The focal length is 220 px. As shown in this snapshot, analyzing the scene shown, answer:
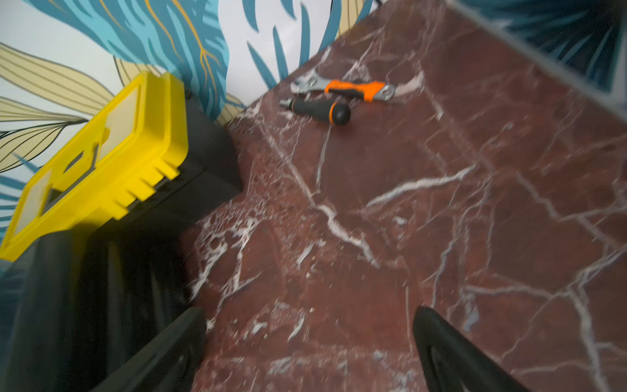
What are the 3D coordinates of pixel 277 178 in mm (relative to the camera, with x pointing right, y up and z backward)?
(-54, 23, -384)

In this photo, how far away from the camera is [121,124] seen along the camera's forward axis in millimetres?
302

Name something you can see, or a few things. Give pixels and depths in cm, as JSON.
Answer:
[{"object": "yellow toolbox", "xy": [102, 159], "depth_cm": 29.1}, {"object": "orange-handled wrench", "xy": [342, 88], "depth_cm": 36.9}, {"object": "black screwdriver", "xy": [319, 109], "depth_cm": 35.7}]

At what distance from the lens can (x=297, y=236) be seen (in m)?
0.33

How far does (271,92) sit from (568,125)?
450 mm

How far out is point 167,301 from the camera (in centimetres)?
32.7

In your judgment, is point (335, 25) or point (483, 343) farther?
point (335, 25)

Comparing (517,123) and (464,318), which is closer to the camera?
(464,318)

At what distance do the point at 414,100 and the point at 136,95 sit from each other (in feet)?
1.30

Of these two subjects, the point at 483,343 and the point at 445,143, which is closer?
the point at 483,343

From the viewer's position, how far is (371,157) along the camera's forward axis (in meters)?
0.32

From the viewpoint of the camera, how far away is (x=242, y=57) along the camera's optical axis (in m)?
0.42

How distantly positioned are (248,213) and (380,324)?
10.06 inches

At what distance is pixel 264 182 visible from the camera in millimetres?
396

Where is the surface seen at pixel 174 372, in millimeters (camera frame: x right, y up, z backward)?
(-48, -61, -80)

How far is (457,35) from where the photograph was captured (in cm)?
32.8

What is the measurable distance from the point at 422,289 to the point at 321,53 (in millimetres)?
429

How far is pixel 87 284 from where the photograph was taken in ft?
0.86
